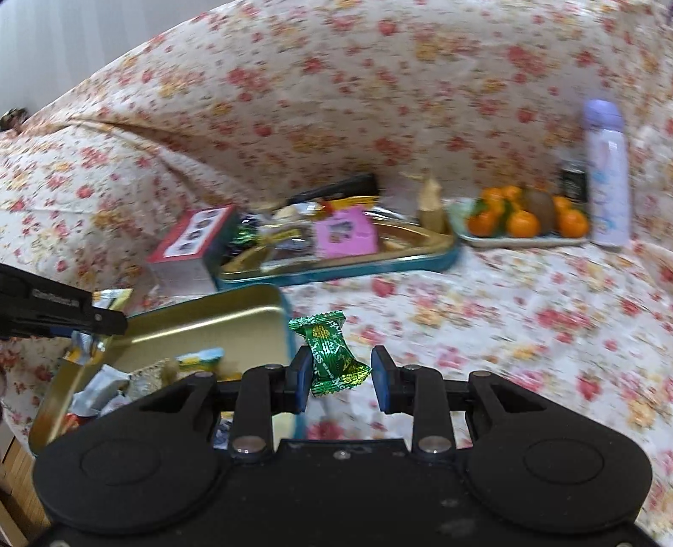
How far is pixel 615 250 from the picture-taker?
0.961ft

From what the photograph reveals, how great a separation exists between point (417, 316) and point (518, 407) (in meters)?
0.23

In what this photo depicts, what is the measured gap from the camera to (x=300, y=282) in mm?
357

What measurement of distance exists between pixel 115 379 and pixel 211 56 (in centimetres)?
44.1

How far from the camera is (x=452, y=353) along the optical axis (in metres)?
0.25

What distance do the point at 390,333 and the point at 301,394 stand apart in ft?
0.64

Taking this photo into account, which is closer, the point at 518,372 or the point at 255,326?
the point at 518,372

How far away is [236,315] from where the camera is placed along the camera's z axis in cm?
34.2

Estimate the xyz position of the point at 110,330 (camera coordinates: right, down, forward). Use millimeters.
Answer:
(-157, 39, 177)

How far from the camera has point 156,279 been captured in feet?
1.30

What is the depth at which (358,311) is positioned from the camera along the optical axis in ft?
1.05

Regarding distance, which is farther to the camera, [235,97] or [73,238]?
[235,97]

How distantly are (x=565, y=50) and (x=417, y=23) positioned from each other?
20.7cm

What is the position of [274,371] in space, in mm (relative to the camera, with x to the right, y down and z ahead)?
(-20, 32, 98)

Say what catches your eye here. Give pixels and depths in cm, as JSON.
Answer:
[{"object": "green foil candy", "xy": [332, 354], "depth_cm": 14.3}, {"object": "lilac bottle", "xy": [606, 176], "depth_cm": 27.7}]

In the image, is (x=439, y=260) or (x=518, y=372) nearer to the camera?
(x=518, y=372)

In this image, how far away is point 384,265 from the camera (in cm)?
33.8

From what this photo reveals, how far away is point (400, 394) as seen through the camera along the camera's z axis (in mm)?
93
